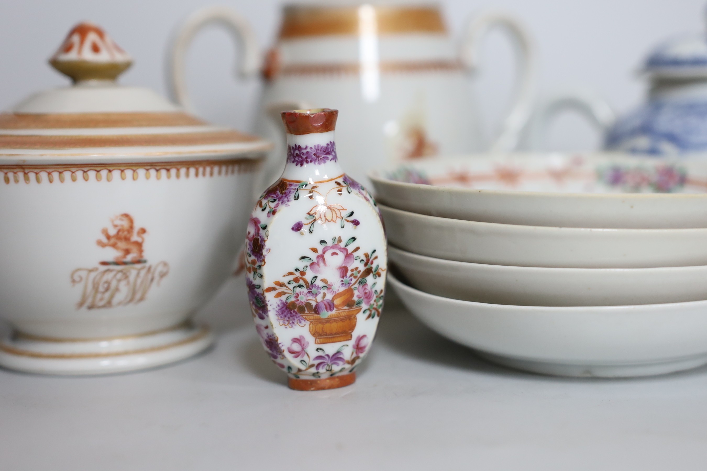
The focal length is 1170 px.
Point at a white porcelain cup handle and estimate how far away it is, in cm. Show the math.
Position in the image: (523, 71)
Opposite edges: (491, 11), (514, 147)
Apparent size = sqrt((514 - 491)^2 + (147 - 11)^2) = 138 px
Real size: about 5.4 cm
Depth = focal length * real size / apparent size = 1170 * 5.4 / 138 = 45.8 cm
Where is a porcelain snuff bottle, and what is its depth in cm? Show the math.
Position in the image: (314, 261)
Opposite edges: (310, 111), (319, 388)
Apparent size = sqrt((319 - 310)^2 + (388 - 111)^2) = 277 px
Real size: about 7.7 cm
Depth = focal length * real size / apparent size = 1170 * 7.7 / 277 = 32.5 cm
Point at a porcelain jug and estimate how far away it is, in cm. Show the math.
Position in the image: (371, 78)
Opposite edges: (170, 53), (529, 98)
Apparent size = sqrt((529 - 170)^2 + (98 - 53)^2) = 362 px
Real size: about 13.0 cm
Depth = focal length * real size / apparent size = 1170 * 13.0 / 362 = 42.0 cm
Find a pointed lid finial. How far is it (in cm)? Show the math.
Position in the image: (90, 54)
Opposite edges: (56, 50), (131, 60)
Apparent size = sqrt((131 - 56)^2 + (60 - 50)^2) = 76 px
Real size: about 2.3 cm
Depth = focal length * real size / apparent size = 1170 * 2.3 / 76 = 35.4 cm
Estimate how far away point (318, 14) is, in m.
0.417
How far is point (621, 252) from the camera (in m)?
0.315
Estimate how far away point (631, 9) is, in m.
0.594
